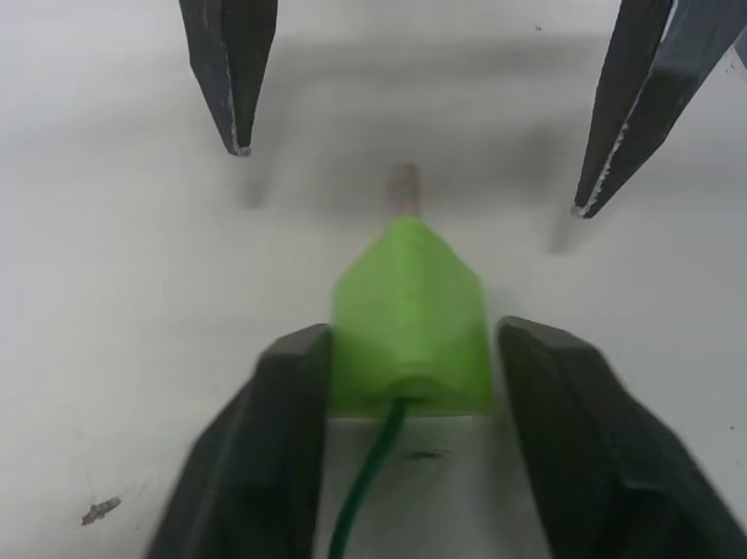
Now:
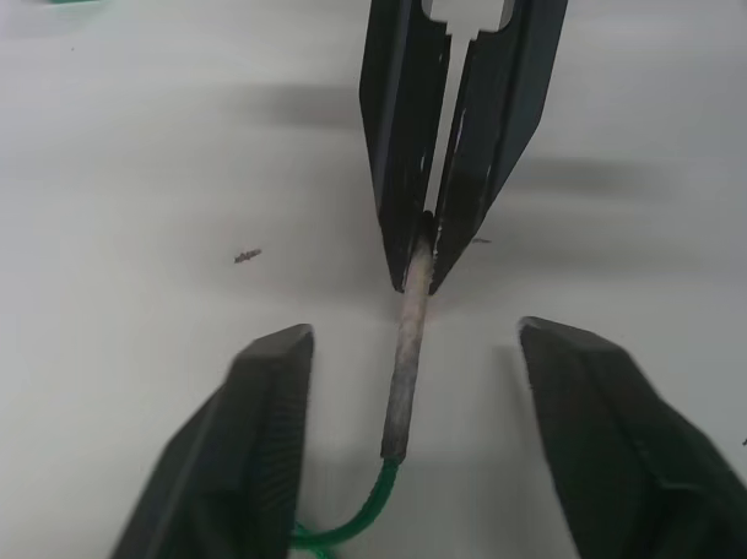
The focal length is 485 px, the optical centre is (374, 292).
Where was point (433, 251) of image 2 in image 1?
moved
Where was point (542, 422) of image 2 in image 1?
on the gripper
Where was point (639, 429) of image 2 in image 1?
on the gripper
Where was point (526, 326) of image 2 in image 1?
on the gripper
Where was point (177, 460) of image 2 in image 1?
on the gripper
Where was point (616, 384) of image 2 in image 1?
on the gripper
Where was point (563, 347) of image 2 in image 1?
on the gripper
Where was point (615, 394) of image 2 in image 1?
on the gripper
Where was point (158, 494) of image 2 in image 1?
on the gripper
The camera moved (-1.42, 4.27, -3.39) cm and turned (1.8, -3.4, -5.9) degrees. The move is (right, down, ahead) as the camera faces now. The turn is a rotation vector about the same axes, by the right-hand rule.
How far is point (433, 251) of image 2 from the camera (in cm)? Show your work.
In image 1: it moved, so can't triangulate
Depth by eye ≈ 9.8 cm
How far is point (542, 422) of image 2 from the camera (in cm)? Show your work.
In image 1: it moves with the camera, so can't triangulate
Depth by eye ≈ 8.2 cm
